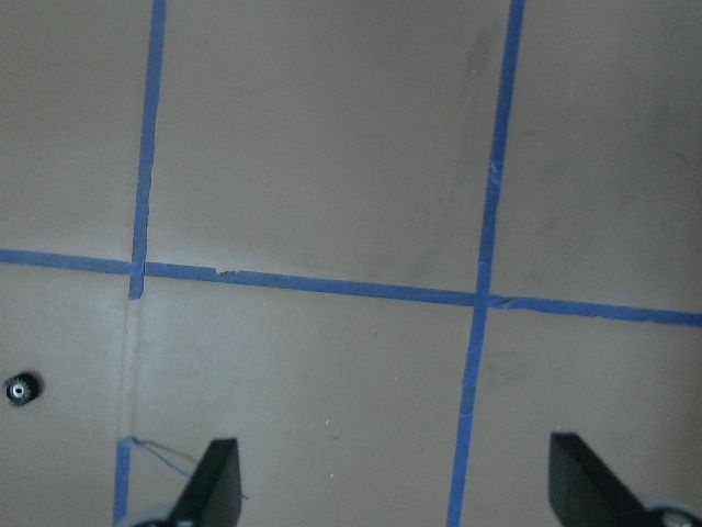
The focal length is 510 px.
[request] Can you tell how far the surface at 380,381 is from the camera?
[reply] 14.6in
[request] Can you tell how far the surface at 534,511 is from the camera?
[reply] 15.0in
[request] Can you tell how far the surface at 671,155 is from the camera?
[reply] 14.1in
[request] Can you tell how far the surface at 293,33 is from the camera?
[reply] 13.7in
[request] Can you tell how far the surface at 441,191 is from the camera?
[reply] 14.1in
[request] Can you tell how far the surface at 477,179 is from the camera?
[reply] 14.1in
